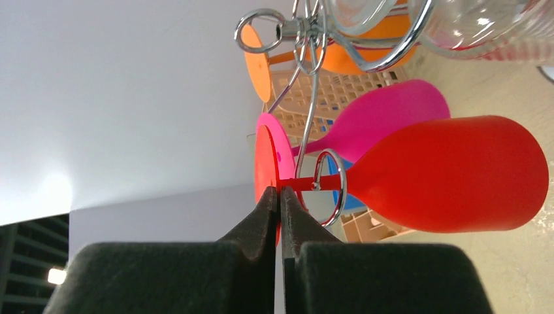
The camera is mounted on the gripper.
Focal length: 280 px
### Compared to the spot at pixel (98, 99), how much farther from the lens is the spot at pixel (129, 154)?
19.8 centimeters.

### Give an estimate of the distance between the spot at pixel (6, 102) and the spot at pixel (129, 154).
26.8 centimeters.

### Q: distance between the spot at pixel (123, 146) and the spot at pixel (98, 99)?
18.4 centimeters.

